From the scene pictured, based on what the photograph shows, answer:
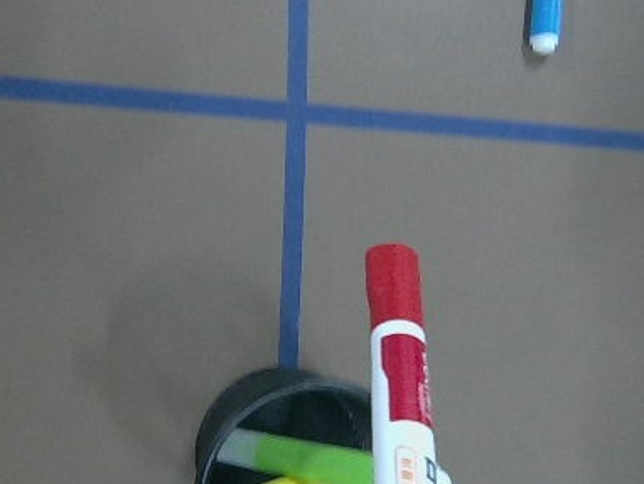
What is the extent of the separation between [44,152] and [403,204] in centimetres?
17.8

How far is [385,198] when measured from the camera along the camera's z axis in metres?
0.411

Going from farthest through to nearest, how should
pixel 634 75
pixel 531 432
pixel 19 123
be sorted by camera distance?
1. pixel 634 75
2. pixel 531 432
3. pixel 19 123

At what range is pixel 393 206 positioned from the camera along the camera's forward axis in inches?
16.21

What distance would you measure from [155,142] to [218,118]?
33 mm

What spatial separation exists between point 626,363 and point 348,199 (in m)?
0.182

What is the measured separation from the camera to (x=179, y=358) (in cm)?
38.2

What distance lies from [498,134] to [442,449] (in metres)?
0.173

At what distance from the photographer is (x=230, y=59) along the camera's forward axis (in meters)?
0.404

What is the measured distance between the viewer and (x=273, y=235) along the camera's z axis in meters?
0.398

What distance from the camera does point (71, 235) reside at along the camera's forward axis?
1.244ft

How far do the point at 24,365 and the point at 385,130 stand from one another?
0.212 m

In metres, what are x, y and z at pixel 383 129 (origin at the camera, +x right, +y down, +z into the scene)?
(0.032, -0.059, 0.415)

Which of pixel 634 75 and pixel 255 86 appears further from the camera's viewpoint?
pixel 634 75

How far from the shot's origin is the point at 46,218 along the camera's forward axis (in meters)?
0.378

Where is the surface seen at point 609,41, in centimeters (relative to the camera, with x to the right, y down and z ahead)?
(16.4, -11.4, 44.7)

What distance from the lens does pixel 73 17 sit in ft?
1.283

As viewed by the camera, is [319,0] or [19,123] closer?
[19,123]

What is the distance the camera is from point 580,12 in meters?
0.445

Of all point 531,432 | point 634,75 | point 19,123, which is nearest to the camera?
point 19,123

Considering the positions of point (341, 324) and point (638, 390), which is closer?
point (341, 324)

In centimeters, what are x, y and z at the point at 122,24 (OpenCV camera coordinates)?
(-9.7, -10.5, 39.5)

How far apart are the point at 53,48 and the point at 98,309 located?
12.6cm
